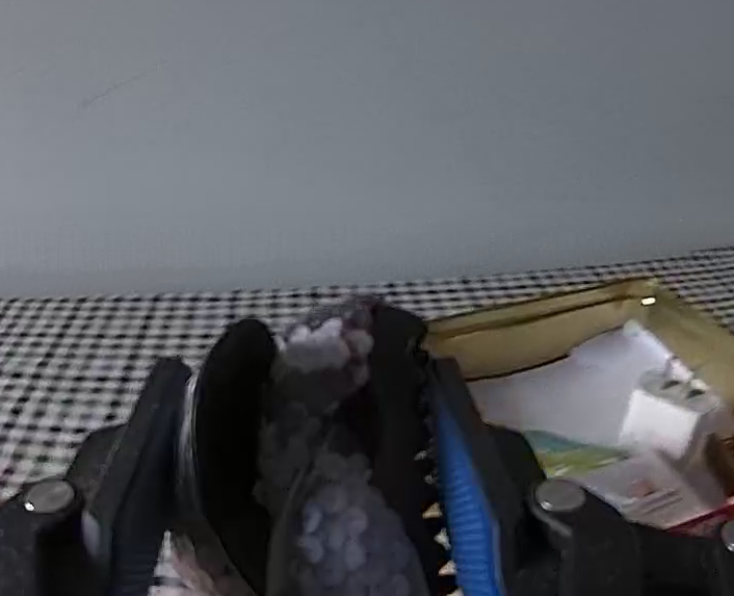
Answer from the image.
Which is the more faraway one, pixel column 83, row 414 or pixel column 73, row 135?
pixel column 73, row 135
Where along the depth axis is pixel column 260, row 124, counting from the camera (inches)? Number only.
15.5
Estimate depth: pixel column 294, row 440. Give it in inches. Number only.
3.7
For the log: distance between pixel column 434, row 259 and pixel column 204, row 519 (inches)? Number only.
15.4
